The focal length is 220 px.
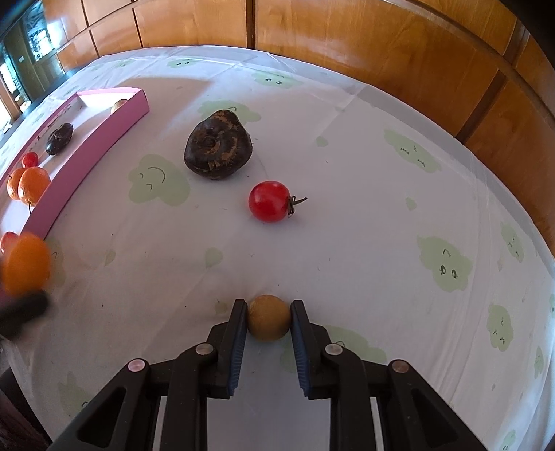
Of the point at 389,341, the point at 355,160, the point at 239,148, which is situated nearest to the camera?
the point at 389,341

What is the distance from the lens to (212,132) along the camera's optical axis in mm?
138

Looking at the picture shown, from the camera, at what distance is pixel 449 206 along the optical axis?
16.7 centimetres

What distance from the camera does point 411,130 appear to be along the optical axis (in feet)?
0.698

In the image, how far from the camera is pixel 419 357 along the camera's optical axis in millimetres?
107

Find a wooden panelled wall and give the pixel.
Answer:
[346,25]

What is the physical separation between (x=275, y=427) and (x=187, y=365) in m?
0.073

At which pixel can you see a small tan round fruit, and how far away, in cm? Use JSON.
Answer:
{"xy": [269, 317], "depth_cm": 10.1}

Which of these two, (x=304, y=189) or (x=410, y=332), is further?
(x=304, y=189)

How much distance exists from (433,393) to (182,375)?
0.278 ft

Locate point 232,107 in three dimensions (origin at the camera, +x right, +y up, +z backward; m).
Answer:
(-0.044, 0.121, -0.201)

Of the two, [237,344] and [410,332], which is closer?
[237,344]

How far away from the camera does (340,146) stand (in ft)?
0.600

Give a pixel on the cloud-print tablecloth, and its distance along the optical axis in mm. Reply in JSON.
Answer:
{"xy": [382, 219], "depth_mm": 152}

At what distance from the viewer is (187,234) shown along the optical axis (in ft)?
0.444

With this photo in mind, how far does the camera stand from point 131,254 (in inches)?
4.92

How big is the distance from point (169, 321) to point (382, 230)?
0.496ft

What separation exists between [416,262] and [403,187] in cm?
6.6

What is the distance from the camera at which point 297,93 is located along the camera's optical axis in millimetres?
221

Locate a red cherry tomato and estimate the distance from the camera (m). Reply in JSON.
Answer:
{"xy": [269, 201], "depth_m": 0.129}

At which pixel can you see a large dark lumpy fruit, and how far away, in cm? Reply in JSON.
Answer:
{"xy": [218, 146], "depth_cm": 14.2}

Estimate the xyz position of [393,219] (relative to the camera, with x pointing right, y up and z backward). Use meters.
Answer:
(0.088, 0.006, -0.153)
